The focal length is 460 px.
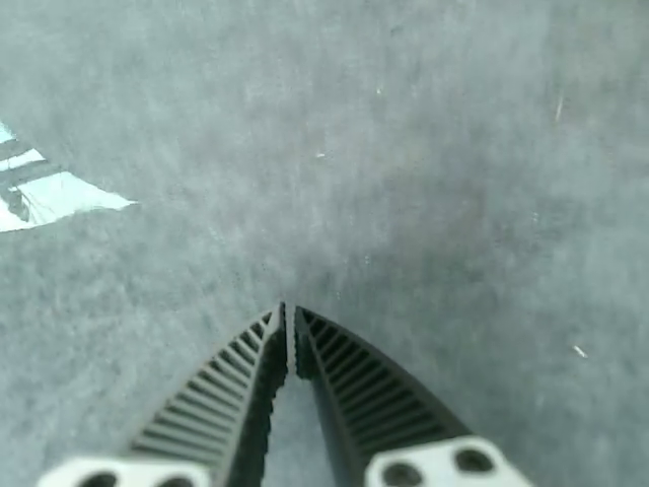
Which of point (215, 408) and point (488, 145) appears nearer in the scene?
point (215, 408)

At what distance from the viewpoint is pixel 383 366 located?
0.10 metres

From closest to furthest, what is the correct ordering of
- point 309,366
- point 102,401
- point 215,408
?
point 215,408 → point 309,366 → point 102,401

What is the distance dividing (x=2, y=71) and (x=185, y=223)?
109mm

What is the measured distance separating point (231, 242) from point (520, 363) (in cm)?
10.4

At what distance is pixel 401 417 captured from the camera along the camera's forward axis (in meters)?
0.09

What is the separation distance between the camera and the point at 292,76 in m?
0.18

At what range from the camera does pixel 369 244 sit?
159mm

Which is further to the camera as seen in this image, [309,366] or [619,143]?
[619,143]

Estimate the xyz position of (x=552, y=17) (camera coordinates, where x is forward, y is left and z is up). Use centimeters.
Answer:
(17.7, -8.8, 8.7)

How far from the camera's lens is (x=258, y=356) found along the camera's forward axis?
4.08 inches

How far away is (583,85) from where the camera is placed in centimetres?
16.8

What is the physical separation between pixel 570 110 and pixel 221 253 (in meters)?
0.14

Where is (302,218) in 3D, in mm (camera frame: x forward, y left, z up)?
(163, 7, 9)

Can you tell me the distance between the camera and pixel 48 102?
0.18 metres

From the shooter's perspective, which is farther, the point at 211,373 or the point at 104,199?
the point at 104,199

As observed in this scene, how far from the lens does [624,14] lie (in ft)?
0.57

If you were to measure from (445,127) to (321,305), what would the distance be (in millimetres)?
79

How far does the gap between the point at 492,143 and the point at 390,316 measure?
72 millimetres

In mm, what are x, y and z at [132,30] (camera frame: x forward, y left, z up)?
(191, 79, 89)

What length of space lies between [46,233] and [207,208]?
0.06 m

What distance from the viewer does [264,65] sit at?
7.15 inches

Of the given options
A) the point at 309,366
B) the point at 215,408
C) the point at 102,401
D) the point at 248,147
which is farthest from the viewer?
the point at 248,147
